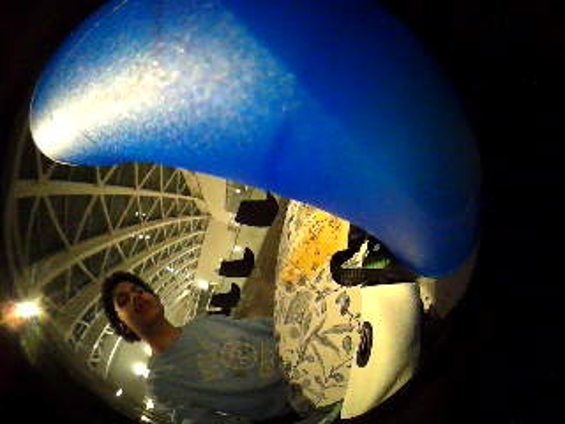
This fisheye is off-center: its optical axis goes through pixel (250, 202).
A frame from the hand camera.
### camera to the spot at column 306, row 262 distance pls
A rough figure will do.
Around 30 centimeters.

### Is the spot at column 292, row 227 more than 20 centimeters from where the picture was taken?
Yes.

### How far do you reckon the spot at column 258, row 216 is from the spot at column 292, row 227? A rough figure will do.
Around 202 centimeters.

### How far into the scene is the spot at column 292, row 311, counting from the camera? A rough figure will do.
Around 28 centimeters.

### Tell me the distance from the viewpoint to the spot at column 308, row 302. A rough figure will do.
Around 24 centimeters.

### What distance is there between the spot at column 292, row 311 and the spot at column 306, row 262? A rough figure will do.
Around 14 centimeters.

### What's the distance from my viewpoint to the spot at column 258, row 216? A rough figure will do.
Around 251 centimeters.

